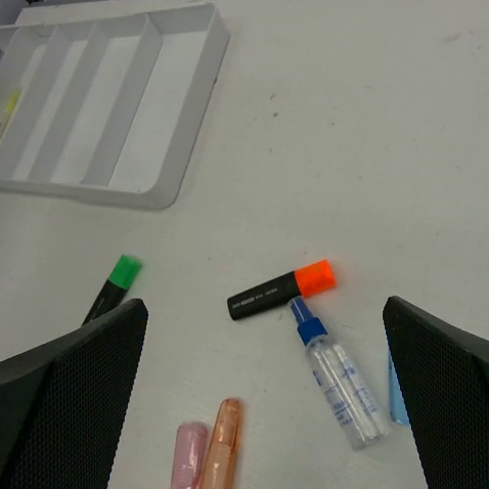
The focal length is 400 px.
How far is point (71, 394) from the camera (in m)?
0.093
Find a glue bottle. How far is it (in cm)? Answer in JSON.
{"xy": [342, 378], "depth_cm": 32.1}
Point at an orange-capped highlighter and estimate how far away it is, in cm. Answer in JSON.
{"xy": [281, 291], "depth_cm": 37.2}
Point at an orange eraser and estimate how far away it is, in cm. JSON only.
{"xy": [222, 443], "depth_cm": 34.6}
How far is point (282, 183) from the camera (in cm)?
42.7
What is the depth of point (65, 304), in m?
0.467
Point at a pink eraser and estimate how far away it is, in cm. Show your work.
Position in the image: (190, 456)
Edges: (173, 454), (204, 457)
Size in the image = sqrt((204 - 173)**2 + (457 - 454)**2) = 31 px
Physical size ~ 2.8 cm
Distance = focal length * physical size / size in the image = 400 * 2.8 / 31 = 36.1 cm
